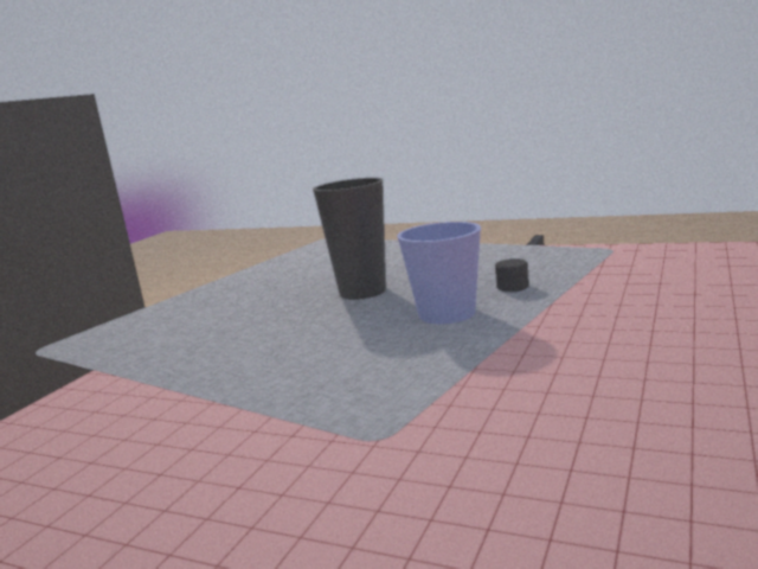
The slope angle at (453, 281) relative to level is 82 deg.
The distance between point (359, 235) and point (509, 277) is 15.0 cm.
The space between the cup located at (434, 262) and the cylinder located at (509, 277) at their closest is 4.2 cm.
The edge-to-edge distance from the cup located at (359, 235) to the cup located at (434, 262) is 5.8 cm.
